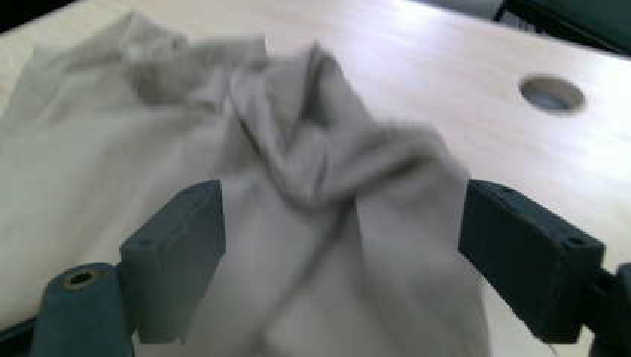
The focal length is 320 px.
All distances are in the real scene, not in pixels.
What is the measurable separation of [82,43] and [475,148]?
1.270 ft

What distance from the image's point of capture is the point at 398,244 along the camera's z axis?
187 mm

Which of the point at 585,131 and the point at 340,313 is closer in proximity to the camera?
the point at 340,313

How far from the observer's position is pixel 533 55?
30.5cm

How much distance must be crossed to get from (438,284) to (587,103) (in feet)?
0.709

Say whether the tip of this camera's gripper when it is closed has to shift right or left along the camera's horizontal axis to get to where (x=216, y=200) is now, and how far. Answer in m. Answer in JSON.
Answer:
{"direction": "left", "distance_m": 0.038}

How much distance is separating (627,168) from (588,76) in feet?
0.342

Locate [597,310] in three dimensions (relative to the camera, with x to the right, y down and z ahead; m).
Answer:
(0.056, 0.026, 0.063)

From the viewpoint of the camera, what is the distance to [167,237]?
2.70 inches

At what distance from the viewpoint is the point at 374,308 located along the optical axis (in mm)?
174

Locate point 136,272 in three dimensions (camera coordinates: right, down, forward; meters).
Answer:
(-0.036, 0.019, 0.065)

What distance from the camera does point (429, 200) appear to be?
0.206 meters

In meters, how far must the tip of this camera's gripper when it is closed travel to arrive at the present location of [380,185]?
0.109

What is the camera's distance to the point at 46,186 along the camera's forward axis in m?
0.227

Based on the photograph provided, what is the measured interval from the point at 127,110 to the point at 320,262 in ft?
0.690

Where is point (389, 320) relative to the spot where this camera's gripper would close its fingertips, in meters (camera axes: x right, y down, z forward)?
(0.030, 0.069, 0.058)

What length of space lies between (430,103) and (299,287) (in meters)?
0.187

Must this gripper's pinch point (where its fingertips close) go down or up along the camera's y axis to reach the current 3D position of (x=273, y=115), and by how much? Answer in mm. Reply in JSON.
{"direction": "up", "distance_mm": 54}

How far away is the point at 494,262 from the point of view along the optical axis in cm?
8.6

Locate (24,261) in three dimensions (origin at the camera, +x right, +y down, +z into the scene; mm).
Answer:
(-180, 52, 199)

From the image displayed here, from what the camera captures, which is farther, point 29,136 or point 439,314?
point 29,136

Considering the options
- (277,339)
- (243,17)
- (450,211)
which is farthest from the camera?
(243,17)

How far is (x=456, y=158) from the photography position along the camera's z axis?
0.236m

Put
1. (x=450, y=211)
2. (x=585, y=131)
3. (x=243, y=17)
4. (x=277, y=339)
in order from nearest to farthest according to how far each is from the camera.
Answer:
1. (x=277, y=339)
2. (x=450, y=211)
3. (x=585, y=131)
4. (x=243, y=17)

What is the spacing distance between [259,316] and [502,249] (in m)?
0.130

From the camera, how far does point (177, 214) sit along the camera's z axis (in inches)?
3.09

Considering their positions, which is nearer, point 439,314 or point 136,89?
point 439,314
